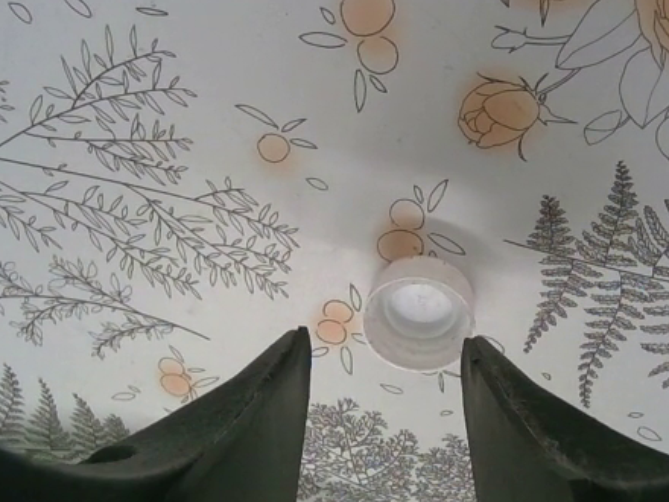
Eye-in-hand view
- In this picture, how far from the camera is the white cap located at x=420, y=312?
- about 6.6 inches
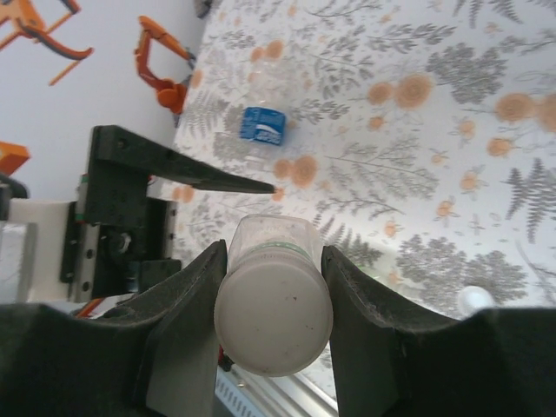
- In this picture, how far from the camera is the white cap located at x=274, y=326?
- about 4.3 inches
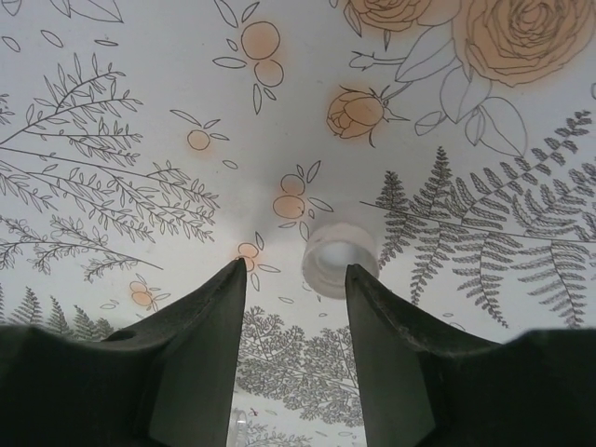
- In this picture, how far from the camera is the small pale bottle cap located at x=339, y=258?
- about 6.2 inches
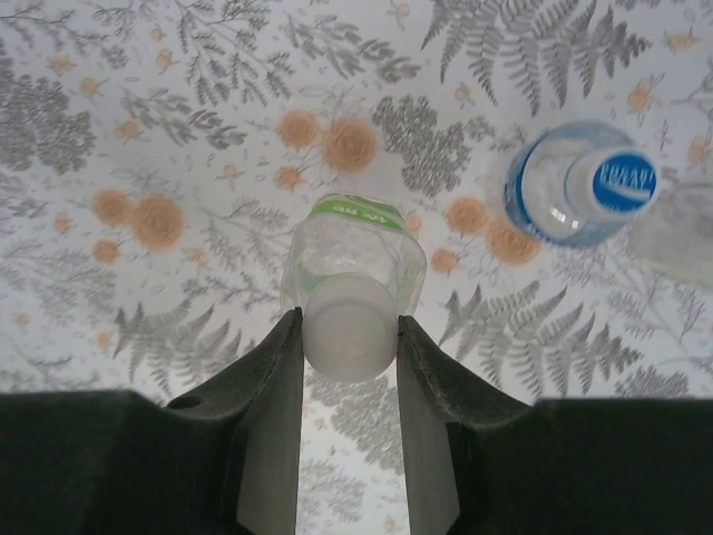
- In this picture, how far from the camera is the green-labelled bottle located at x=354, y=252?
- about 6.6 inches
